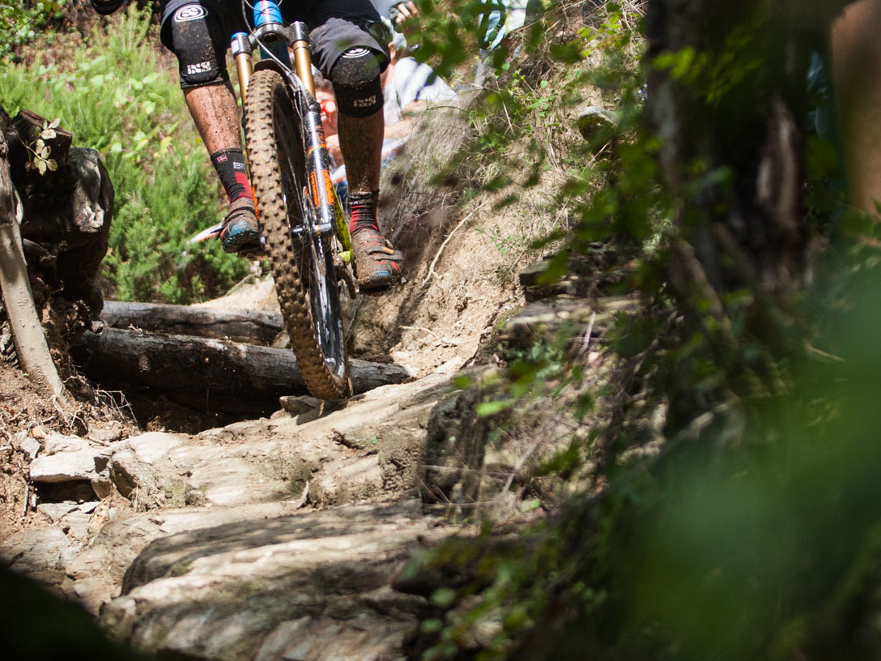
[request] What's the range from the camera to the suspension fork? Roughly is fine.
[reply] 10 feet
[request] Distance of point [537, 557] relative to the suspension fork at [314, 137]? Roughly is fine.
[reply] 6 feet
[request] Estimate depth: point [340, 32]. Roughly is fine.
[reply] 11 feet
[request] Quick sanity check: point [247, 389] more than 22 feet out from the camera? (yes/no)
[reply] no
